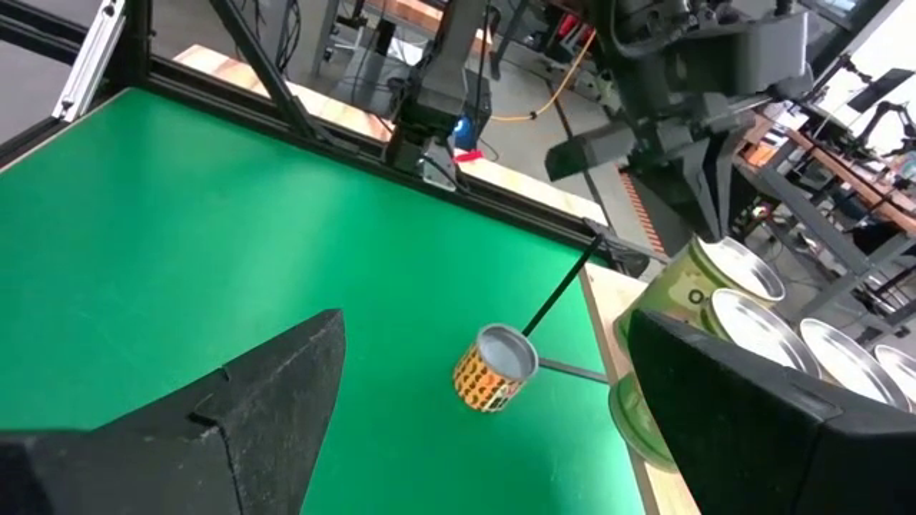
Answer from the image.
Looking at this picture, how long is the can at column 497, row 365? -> 84 millimetres.
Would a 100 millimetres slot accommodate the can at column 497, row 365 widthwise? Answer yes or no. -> Yes.
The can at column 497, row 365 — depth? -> 423 millimetres.
